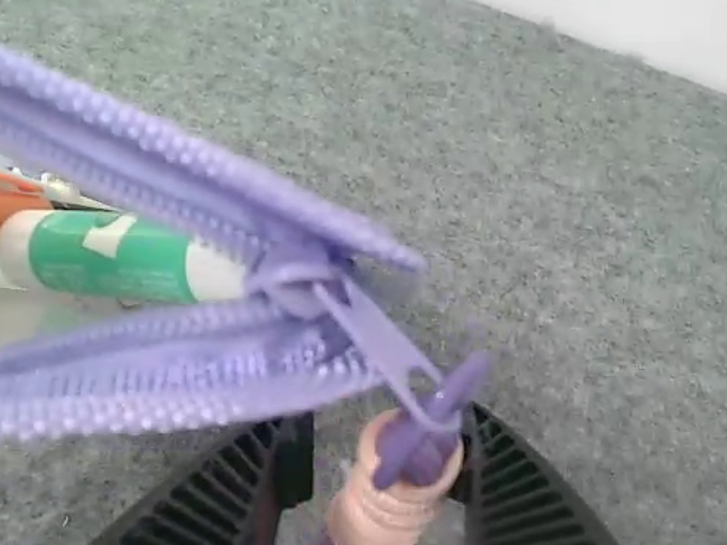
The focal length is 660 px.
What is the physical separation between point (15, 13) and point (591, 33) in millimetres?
315

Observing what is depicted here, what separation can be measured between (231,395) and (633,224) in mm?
273

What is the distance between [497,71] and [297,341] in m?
0.313

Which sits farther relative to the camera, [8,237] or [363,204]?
[363,204]

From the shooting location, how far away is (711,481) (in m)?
0.246

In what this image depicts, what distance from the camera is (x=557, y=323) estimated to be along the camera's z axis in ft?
0.913

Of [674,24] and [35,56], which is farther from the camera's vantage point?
[674,24]

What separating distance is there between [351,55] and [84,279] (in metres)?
0.251

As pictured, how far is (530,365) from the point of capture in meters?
0.265

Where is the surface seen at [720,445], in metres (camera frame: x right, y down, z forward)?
(0.139, 0.067, 0.255)

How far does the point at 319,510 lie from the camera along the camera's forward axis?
0.221 m

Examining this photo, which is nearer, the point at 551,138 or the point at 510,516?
the point at 510,516

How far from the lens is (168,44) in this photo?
346mm

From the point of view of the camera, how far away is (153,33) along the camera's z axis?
35.0 cm

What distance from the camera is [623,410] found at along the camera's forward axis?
25.9 cm

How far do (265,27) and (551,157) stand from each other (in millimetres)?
168

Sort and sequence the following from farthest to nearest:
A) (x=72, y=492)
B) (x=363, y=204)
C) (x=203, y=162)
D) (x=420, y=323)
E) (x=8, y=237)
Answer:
(x=363, y=204)
(x=420, y=323)
(x=72, y=492)
(x=8, y=237)
(x=203, y=162)

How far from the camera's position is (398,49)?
0.370m

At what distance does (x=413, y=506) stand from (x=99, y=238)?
8.7 cm

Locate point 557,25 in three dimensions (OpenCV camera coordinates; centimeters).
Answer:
(11.5, -14.6, 40.2)

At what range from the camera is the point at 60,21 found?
346 mm

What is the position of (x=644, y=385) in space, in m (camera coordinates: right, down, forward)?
(0.113, 0.046, 0.266)

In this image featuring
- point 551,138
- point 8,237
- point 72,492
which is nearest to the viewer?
point 8,237
